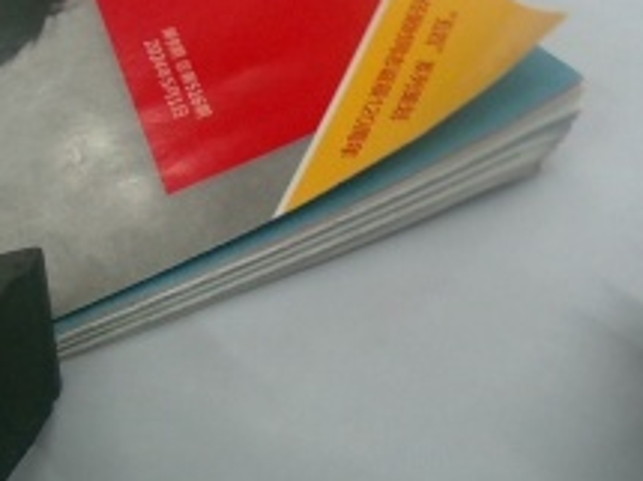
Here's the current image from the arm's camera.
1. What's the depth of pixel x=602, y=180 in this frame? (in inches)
about 4.5 inches
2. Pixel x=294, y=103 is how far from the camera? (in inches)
about 4.5 inches
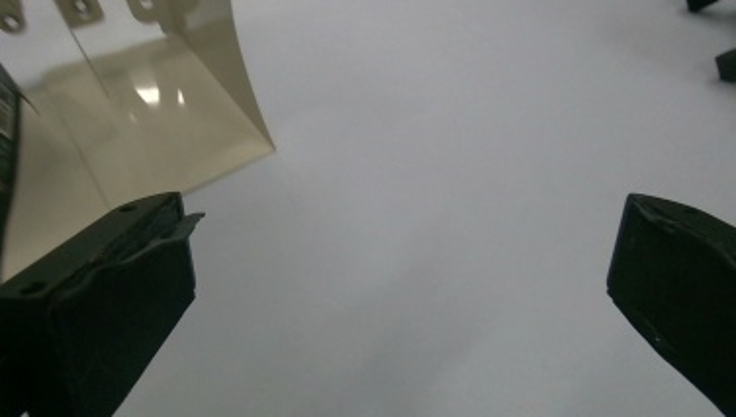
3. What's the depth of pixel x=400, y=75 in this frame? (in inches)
about 11.0 inches
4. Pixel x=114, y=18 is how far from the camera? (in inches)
about 12.0 inches
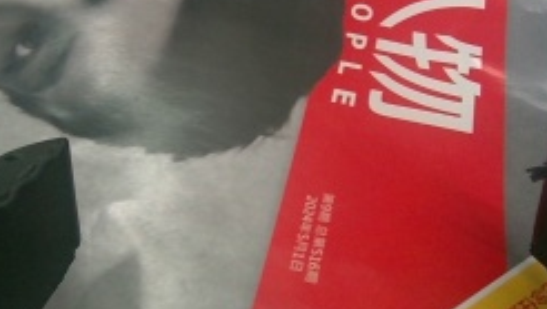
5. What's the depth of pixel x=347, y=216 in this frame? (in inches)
about 4.5 inches
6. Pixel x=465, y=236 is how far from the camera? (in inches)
about 4.5 inches
